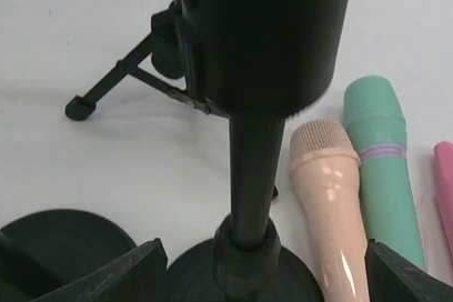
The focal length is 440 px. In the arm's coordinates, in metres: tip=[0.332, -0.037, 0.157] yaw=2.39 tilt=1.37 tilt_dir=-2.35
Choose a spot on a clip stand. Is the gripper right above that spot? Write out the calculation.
Clip stand: at (43, 250)
Where the gripper would land: (264, 254)
Offset right in the picture ~ -0.125 m
Offset up in the picture ~ 0.045 m
Picture right, in the arm's axes = (cos(yaw), sin(yaw)) = (cos(2.39), sin(2.39)) = (-0.731, 0.683)
Picture up, in the arm's axes = (-sin(yaw), cos(yaw)) = (-0.683, -0.731)
Move = offset right * picture right + offset up * picture up = -0.125 * (-0.731, 0.683) + 0.045 * (-0.683, -0.731) = (0.061, -0.118) m
Target = tip + move = (0.332, -0.037) + (0.061, -0.118) = (0.393, -0.155) m
Length of the move = sqrt(0.061**2 + (-0.118)**2) = 0.133 m
Lined up (within 0.02 m)? 0.133 >= 0.02, so no
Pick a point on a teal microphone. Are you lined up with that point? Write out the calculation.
Teal microphone: at (374, 122)
Where the gripper would land: (264, 254)
Offset right in the picture ~ 0.084 m
Offset up in the picture ~ 0.140 m
Picture right, in the arm's axes = (cos(yaw), sin(yaw)) = (cos(2.39), sin(2.39)) = (-0.731, 0.683)
Picture up, in the arm's axes = (-sin(yaw), cos(yaw)) = (-0.683, -0.731)
Move = offset right * picture right + offset up * picture up = 0.084 * (-0.731, 0.683) + 0.140 * (-0.683, -0.731) = (-0.157, -0.045) m
Target = tip + move = (0.332, -0.037) + (-0.157, -0.045) = (0.175, -0.082) m
Length of the move = sqrt((-0.157)**2 + (-0.045)**2) = 0.163 m
Lined up (within 0.02 m)? 0.163 >= 0.02, so no
